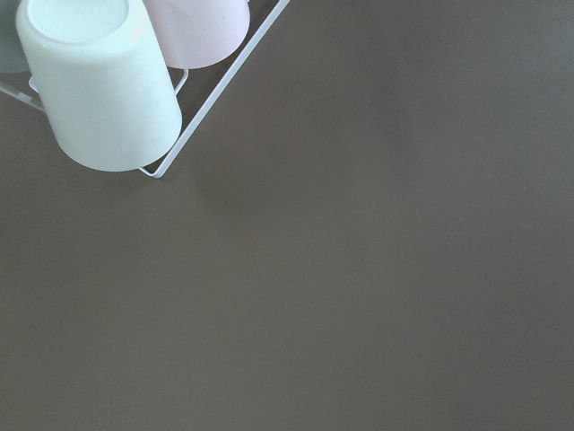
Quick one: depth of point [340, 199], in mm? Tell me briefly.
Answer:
Around 331 millimetres.
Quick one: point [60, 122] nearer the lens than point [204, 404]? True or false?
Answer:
true
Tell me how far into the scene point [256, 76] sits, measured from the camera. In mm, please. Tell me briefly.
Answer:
Its depth is about 338 millimetres.
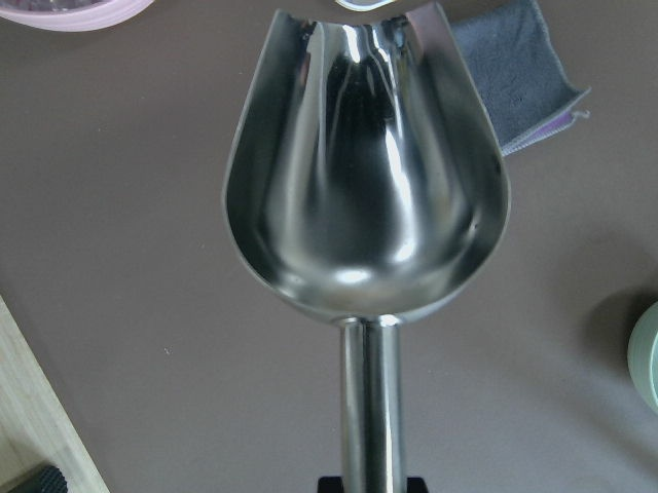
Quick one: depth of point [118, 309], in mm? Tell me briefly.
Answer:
Around 390 millimetres.
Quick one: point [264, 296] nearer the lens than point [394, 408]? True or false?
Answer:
false
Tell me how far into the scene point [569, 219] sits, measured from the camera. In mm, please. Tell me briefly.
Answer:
Its depth is about 454 millimetres.
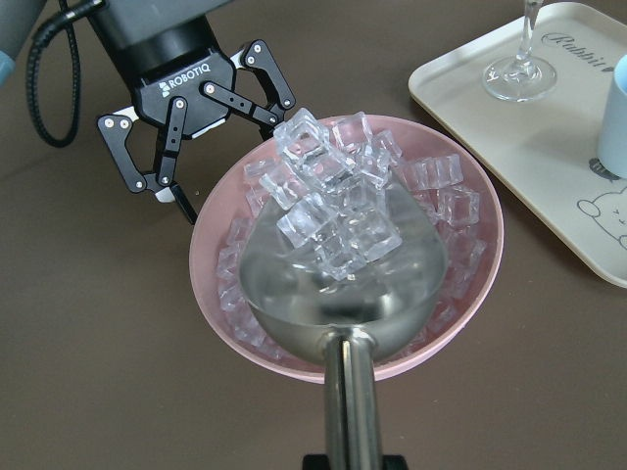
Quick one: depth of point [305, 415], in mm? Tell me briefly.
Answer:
Around 320 millimetres.
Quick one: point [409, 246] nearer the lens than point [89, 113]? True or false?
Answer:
true
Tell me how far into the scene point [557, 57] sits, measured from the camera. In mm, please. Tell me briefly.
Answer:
Its depth is about 469 millimetres.
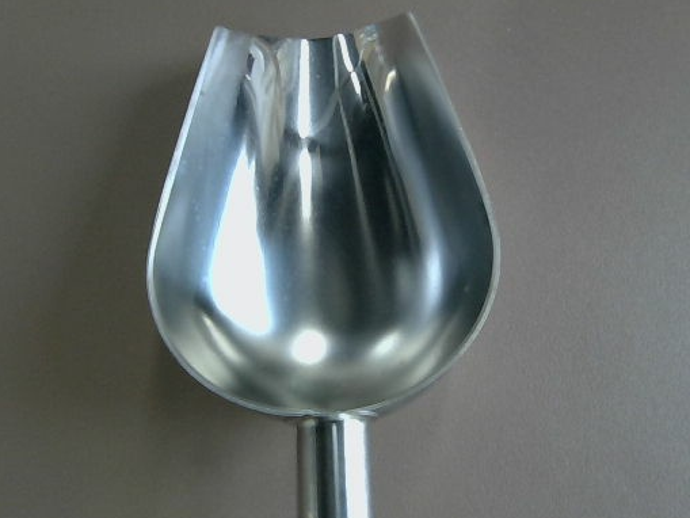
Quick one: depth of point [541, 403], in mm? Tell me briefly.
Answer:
Around 197 millimetres.
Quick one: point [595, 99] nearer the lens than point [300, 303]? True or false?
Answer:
false
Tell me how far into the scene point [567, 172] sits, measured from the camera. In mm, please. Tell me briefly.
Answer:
Its depth is about 217 millimetres.
